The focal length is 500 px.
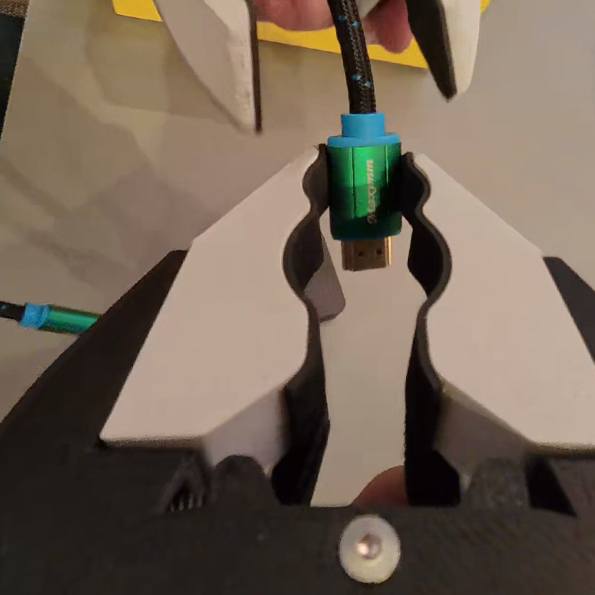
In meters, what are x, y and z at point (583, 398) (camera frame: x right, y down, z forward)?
(0.040, 0.013, 0.068)

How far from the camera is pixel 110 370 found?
80mm

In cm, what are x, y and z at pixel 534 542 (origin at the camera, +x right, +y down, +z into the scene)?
(2.4, 2.4, 5.3)

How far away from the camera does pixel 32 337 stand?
11.67 inches

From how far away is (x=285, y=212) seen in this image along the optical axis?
4.15 inches

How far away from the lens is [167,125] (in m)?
0.349

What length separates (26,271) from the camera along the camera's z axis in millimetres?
306

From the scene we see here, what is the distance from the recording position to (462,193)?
0.107m

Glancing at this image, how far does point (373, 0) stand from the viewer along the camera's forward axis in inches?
5.62

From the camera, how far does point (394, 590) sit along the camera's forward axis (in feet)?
0.171

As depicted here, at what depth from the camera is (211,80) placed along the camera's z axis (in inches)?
4.19

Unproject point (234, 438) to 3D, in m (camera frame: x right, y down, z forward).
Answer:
(-0.007, 0.017, 0.071)
